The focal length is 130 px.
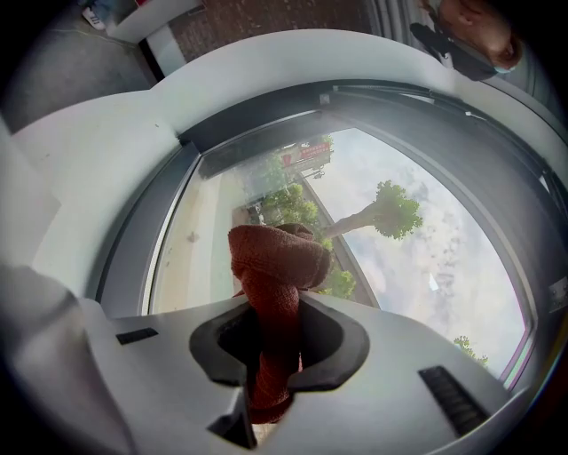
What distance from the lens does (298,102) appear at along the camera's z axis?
1.507ft

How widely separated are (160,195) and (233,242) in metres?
0.327

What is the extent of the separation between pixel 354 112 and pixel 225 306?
554mm

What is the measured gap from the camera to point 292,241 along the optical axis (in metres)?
0.087

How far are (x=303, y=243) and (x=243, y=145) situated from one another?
60.9cm

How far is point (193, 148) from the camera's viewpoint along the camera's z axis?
0.469 meters

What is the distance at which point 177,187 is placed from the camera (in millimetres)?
327

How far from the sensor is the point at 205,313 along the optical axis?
6.1cm

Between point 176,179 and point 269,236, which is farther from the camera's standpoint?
point 176,179

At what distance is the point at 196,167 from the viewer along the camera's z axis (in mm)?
455

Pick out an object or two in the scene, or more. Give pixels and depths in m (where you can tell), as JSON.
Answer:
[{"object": "glass", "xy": [390, 241]}, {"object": "dark red cloth", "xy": [277, 267], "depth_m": 0.079}]

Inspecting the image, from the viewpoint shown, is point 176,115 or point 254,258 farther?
point 176,115

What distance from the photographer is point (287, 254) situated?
8.2 cm

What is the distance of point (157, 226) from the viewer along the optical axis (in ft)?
0.751

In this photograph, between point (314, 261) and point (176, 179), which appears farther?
point (176, 179)

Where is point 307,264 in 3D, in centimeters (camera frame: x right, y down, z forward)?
(1.6, 2.6, 8.4)

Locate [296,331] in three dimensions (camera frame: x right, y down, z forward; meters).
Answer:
(0.009, 0.068, 0.073)

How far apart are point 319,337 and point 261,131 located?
0.664m
